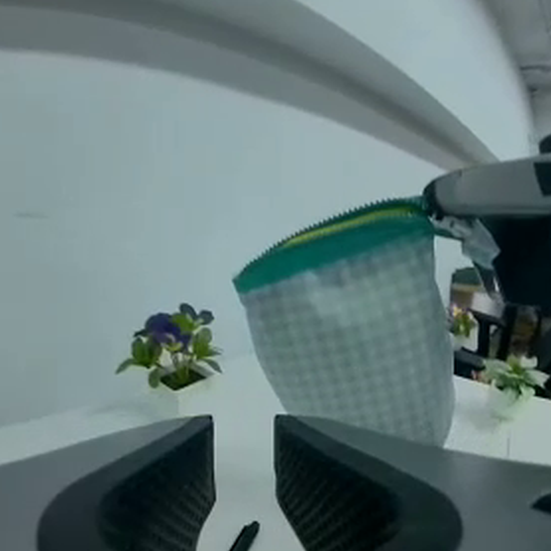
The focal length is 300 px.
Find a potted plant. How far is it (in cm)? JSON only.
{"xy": [175, 351], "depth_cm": 34.8}
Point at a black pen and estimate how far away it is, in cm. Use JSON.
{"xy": [250, 530], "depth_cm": 21.2}
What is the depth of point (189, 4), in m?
0.488
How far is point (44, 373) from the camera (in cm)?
45.5
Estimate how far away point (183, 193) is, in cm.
57.2
